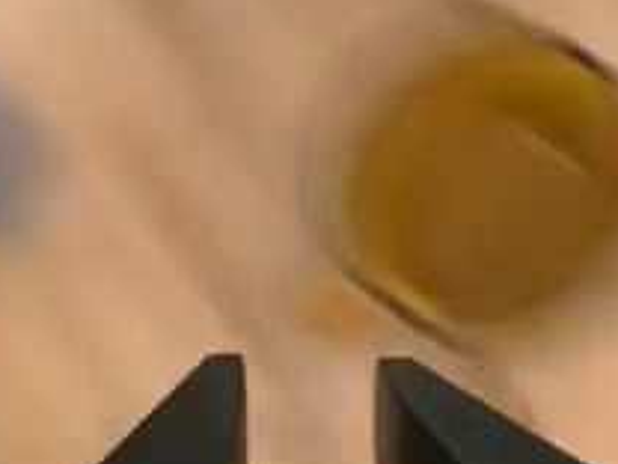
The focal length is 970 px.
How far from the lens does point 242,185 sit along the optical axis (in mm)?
442

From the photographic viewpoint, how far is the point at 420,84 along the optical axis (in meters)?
0.436

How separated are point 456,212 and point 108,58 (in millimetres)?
180

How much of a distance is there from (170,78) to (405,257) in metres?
0.139

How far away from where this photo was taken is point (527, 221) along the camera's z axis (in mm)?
419

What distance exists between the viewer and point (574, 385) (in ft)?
1.334

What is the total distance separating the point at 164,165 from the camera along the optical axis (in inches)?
17.68

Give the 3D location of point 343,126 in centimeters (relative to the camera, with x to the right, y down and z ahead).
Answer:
(1.4, -4.7, 43.8)

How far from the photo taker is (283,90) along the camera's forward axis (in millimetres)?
445

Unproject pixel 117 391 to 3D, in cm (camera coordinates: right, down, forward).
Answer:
(-8.8, 7.2, 43.7)

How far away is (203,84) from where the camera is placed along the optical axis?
45.2 centimetres

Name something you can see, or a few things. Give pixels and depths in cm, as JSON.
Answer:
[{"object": "yellow mug", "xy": [485, 179], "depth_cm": 42.5}]

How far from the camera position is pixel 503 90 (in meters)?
0.429

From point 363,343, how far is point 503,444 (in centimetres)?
33.9

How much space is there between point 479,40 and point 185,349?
189mm
